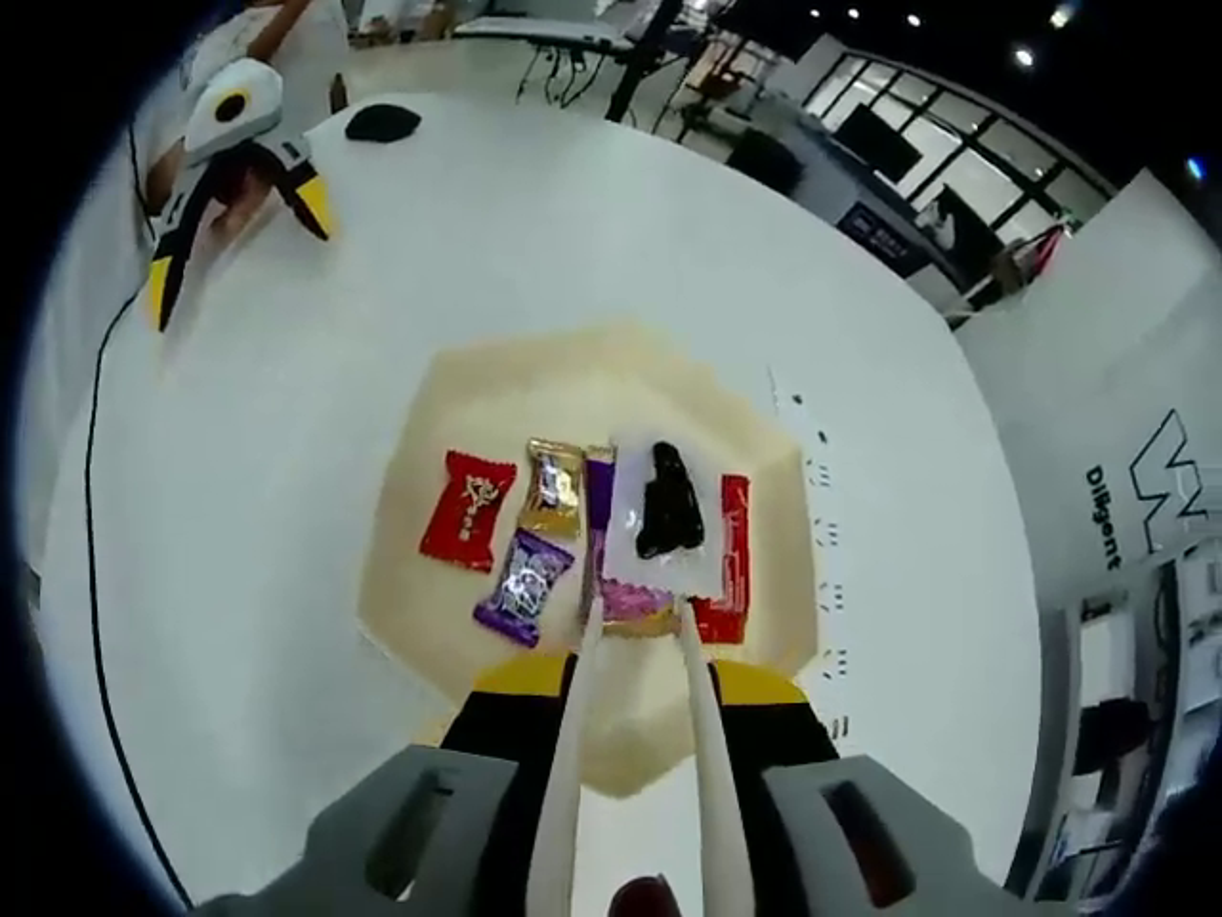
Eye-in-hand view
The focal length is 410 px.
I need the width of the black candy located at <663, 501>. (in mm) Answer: around 23 mm
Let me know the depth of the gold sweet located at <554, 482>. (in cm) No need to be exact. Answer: around 17 cm
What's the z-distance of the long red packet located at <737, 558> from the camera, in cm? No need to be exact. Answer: around 19 cm
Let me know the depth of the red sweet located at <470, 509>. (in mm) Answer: around 150 mm
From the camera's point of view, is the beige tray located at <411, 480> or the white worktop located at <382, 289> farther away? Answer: the white worktop
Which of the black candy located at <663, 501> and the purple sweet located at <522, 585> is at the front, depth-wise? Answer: the purple sweet
